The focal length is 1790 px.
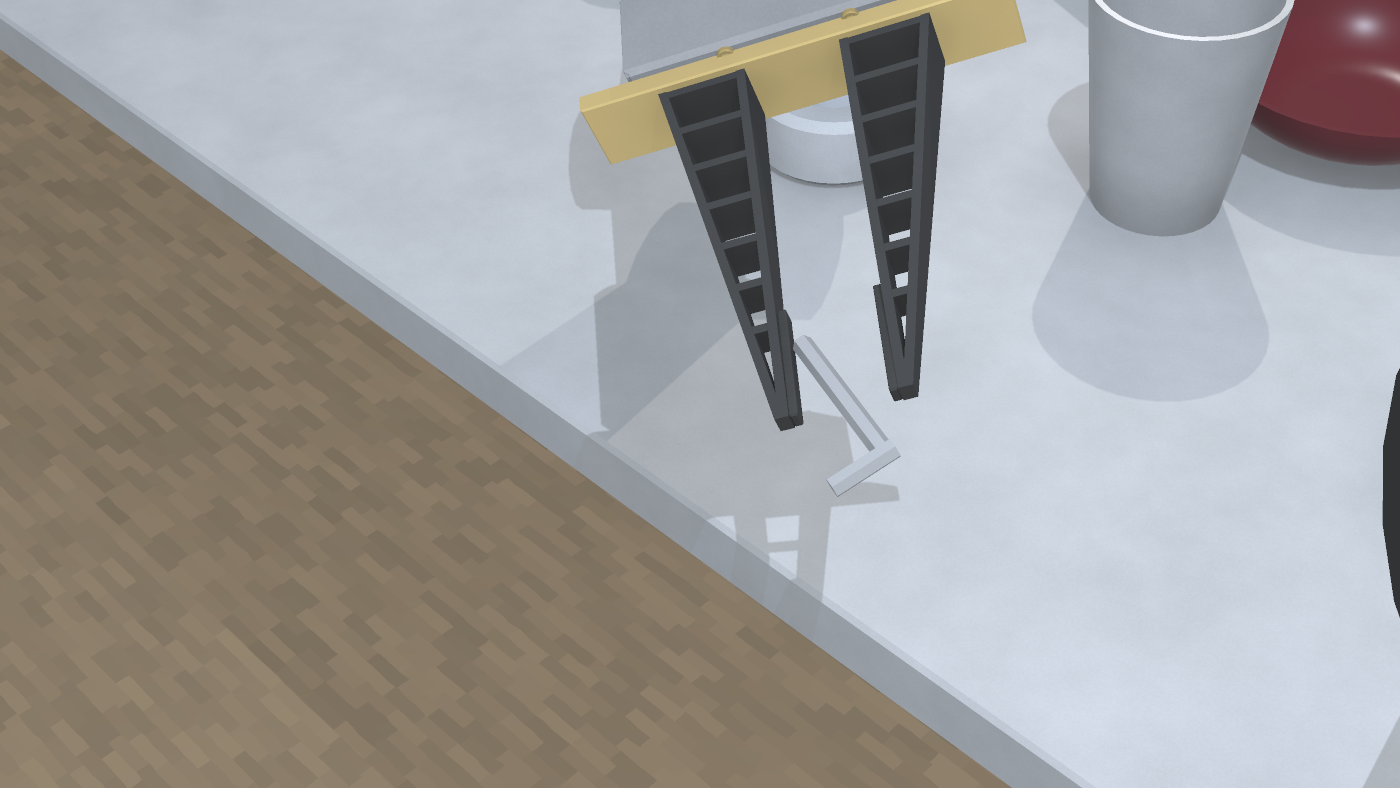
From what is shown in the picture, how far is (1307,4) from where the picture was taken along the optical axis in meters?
0.887

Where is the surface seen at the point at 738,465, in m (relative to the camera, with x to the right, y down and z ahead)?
(0.015, 0.028, 0.700)

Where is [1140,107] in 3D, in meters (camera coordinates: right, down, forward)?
(0.184, -0.119, 0.748)

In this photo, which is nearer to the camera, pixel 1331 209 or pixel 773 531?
pixel 773 531

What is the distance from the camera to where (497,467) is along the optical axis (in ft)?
5.487

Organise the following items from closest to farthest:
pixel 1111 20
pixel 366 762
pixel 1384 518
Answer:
pixel 1384 518 < pixel 1111 20 < pixel 366 762

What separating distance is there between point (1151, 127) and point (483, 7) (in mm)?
381

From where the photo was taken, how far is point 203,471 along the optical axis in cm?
168.2

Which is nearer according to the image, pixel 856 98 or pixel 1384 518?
pixel 1384 518

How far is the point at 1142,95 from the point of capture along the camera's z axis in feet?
2.437

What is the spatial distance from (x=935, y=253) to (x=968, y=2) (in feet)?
1.123

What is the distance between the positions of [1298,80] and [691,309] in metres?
0.335

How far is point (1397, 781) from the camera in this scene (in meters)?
0.583

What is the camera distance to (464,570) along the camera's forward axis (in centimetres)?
158.0

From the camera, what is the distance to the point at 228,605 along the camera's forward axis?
155.9 centimetres

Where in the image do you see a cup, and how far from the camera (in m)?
[1173,104], 0.740 m

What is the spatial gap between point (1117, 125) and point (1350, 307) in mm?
124

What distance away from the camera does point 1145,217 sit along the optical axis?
79.0cm
